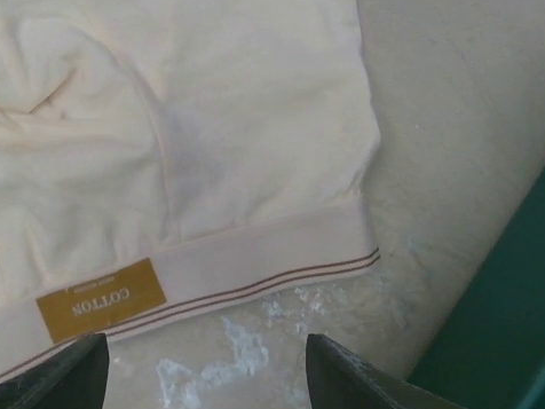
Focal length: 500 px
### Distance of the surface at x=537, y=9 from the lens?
9.9 inches.

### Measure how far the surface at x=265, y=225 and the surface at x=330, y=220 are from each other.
1.2 inches.

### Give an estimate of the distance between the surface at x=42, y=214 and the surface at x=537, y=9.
10.0 inches.

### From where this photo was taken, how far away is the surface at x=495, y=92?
9.9 inches.

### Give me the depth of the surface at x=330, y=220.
9.6 inches.

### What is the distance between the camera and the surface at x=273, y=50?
9.3 inches.

